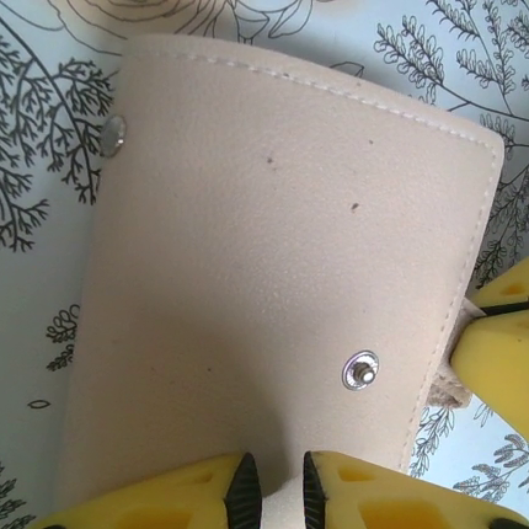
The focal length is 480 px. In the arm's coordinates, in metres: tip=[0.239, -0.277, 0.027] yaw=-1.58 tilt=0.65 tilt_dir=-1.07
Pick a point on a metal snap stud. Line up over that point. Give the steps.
Metal snap stud: pixel (359, 372)
Where the gripper would land: (275, 470)
Error right in the picture ≈ 0.017 m
Error up in the picture ≈ 0.018 m
Picture right, in the arm's axes = (cos(yaw), sin(yaw)) = (cos(-1.58), sin(-1.58)) = (-0.009, -1.000)
Picture up, in the arm's axes = (-sin(yaw), cos(yaw)) = (1.000, -0.009)
Move = error right · picture right + error up · picture up = 0.017 · (-0.009, -1.000) + 0.018 · (1.000, -0.009) = (0.018, -0.017) m
Target = tip + move = (0.239, -0.277) + (0.018, -0.017) = (0.257, -0.294) m
Distance to move = √(0.018² + (-0.017)²) = 0.025 m
Lined up before moving (within 0.02 m)? 0.025 ≥ 0.02, so no
